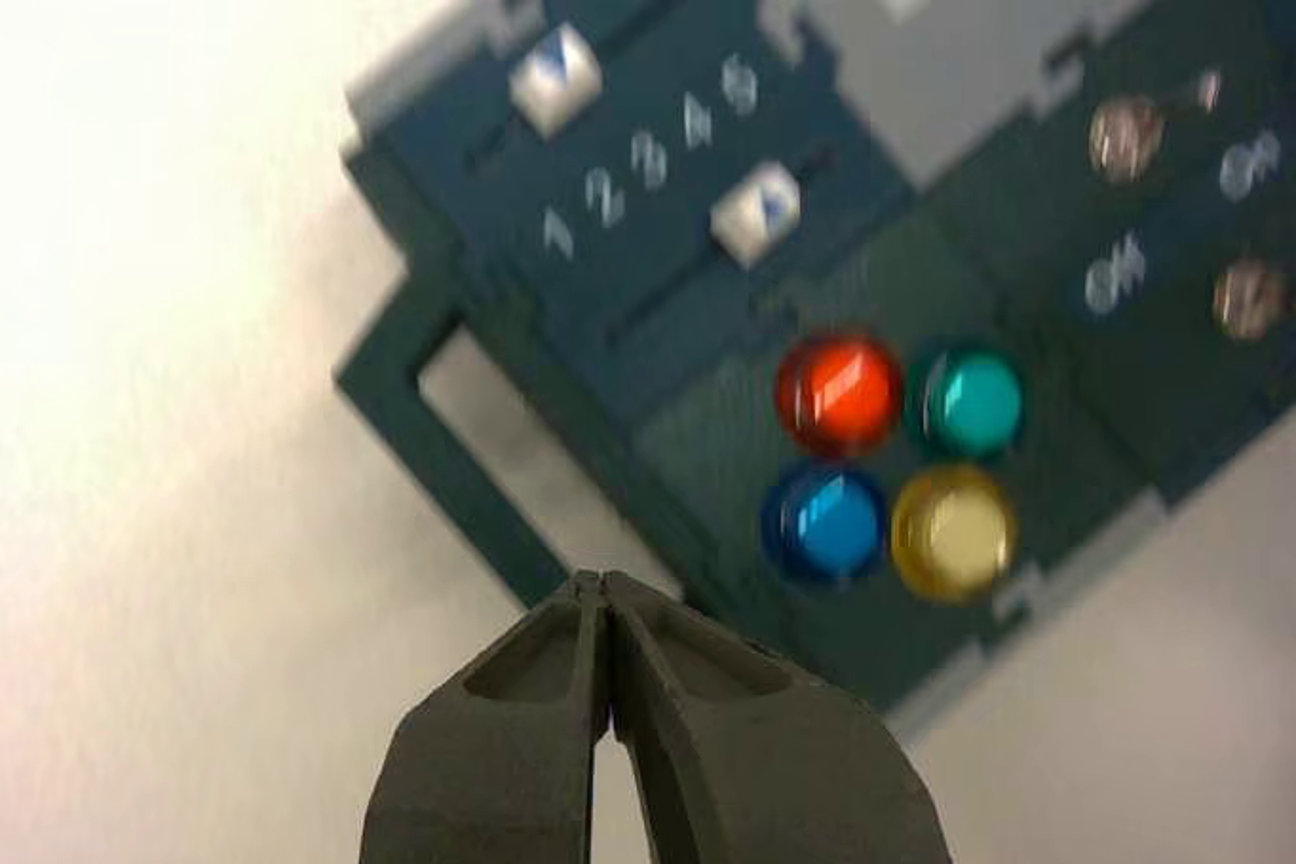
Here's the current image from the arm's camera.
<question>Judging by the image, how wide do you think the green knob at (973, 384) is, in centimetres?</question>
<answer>2.4 centimetres</answer>
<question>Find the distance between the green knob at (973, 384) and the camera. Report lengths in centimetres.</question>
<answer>20.4 centimetres</answer>
